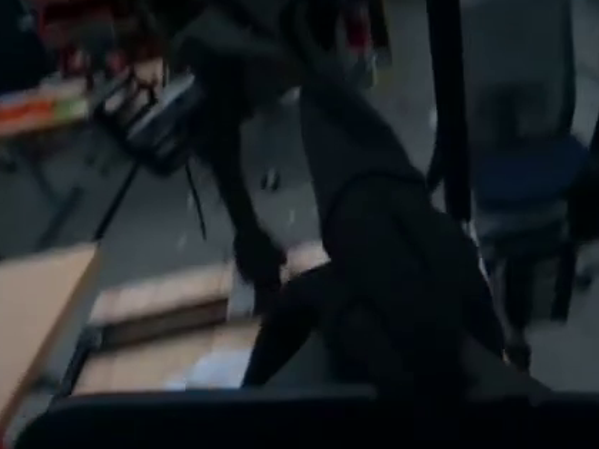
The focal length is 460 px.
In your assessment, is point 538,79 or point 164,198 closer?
point 538,79

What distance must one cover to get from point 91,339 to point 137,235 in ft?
6.730

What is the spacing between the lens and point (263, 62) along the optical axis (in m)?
0.247

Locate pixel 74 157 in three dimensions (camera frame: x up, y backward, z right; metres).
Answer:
(0.575, -4.151, -1.907)

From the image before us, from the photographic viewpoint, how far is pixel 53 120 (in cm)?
267.8

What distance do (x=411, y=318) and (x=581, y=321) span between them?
1.997 m

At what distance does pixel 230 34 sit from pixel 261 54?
0.089 ft

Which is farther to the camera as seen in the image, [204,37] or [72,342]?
[72,342]

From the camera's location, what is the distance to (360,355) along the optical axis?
69 millimetres

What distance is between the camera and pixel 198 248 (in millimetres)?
2627

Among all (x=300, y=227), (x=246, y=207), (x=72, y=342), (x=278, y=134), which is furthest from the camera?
(x=278, y=134)

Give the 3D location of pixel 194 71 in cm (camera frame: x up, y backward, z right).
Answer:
(8.5, -26.4, -5.8)

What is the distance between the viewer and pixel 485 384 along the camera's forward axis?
0.191ft

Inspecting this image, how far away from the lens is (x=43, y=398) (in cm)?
84.4

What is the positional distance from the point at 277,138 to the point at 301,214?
3.736ft

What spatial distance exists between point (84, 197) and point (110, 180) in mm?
243

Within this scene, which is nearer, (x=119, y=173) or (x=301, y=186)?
(x=301, y=186)

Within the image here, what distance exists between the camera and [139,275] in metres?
2.562

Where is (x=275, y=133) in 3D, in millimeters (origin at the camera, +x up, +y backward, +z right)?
(723, -3696, -177)

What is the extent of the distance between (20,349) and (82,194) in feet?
9.530

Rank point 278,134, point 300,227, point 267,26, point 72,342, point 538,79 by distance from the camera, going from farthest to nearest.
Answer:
point 278,134 > point 300,227 > point 538,79 > point 72,342 > point 267,26

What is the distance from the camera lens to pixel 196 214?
2.959 m

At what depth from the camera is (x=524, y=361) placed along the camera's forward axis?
2.231 feet
